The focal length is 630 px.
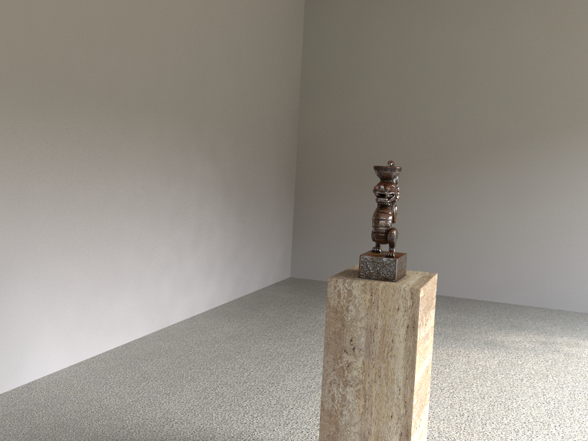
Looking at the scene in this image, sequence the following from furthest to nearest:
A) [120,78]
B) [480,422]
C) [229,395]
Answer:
[120,78] → [229,395] → [480,422]

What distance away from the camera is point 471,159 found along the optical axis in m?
5.18

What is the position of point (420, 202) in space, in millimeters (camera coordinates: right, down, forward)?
(1073, -152, 5357)

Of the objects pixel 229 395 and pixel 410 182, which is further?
pixel 410 182

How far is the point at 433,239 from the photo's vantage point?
17.5 ft

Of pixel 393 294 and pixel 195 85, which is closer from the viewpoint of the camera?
pixel 393 294

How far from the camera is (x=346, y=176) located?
220 inches

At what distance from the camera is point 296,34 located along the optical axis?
549cm

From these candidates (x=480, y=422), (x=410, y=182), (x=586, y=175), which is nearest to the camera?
(x=480, y=422)

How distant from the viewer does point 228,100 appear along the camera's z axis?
4423mm

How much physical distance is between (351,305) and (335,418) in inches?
14.3

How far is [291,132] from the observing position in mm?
5582

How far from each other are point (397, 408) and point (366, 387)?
0.35 feet

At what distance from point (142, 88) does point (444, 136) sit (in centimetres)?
274

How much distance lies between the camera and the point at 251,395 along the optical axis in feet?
9.40

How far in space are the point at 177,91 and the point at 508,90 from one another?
8.98 ft

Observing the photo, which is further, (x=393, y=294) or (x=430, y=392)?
(x=430, y=392)

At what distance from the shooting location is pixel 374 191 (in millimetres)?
1988

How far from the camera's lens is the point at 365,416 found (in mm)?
1960

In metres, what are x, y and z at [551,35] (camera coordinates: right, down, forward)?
(2.02, -1.46, 4.89)

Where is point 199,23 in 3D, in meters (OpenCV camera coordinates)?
(-0.60, -1.25, 3.97)

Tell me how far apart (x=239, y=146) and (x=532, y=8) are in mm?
2572

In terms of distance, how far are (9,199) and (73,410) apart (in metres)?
0.91
